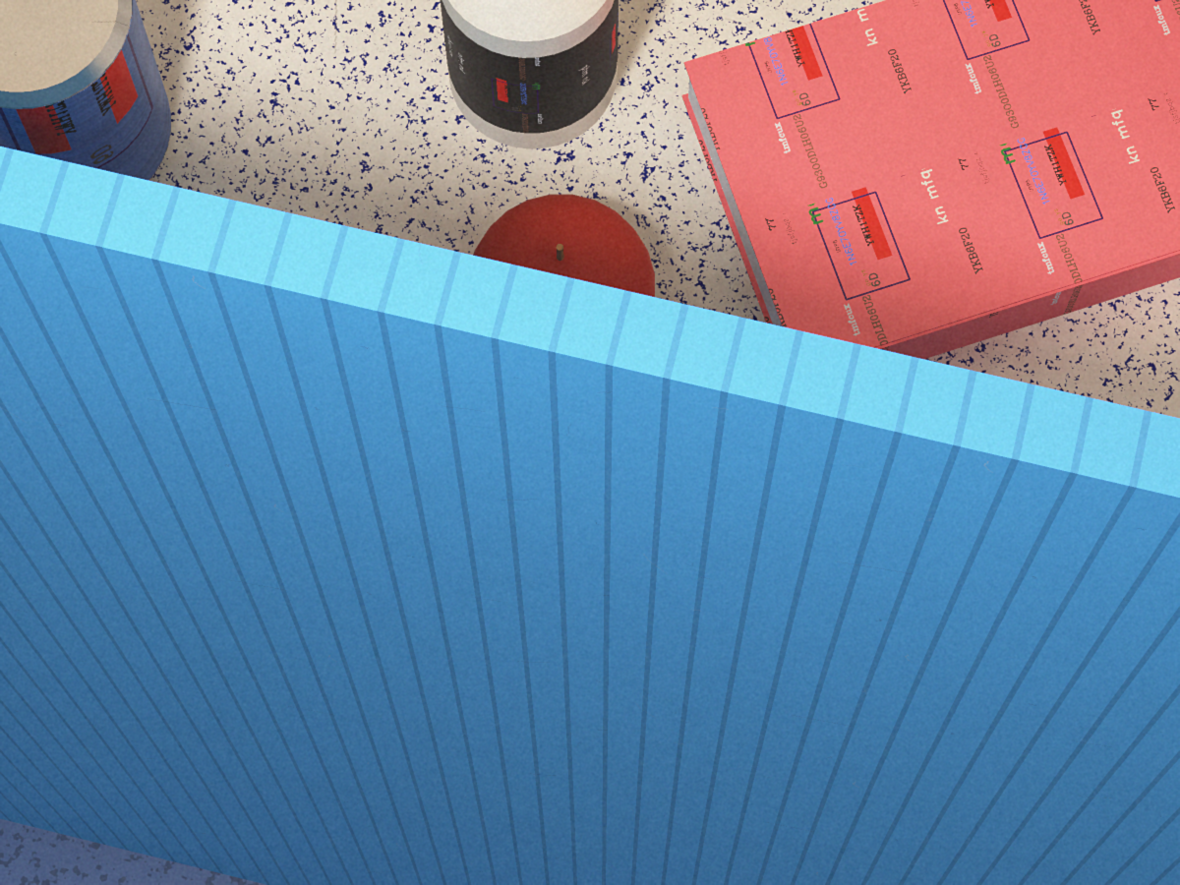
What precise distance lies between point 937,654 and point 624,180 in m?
0.28

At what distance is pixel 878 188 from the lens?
1.11 metres

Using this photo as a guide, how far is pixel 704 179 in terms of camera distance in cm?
114.5

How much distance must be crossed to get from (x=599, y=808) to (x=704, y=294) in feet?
0.95

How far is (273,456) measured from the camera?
91.0 cm

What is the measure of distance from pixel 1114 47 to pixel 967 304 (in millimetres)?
116

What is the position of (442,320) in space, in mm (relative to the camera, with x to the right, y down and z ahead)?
(-37, -30, 758)

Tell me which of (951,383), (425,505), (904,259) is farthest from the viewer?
(904,259)

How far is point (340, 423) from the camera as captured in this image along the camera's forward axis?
86.0cm

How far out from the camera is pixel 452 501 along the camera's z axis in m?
0.91

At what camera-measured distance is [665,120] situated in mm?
1152

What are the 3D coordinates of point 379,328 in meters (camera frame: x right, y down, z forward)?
(-0.053, -0.029, 0.771)

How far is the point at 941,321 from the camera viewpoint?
1.09 meters

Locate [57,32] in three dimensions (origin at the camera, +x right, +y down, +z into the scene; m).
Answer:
(-0.182, -0.140, 1.043)

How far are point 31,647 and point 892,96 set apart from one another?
1.447 ft

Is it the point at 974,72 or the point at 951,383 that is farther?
the point at 974,72

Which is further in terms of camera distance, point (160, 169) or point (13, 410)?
point (160, 169)

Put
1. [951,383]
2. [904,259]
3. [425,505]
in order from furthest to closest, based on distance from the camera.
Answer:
[904,259]
[425,505]
[951,383]

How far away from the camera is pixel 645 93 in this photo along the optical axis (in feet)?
3.79

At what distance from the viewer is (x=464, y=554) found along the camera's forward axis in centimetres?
96.4

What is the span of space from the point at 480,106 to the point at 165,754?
0.47m

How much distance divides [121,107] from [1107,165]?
0.36 m

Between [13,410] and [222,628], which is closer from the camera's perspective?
[13,410]
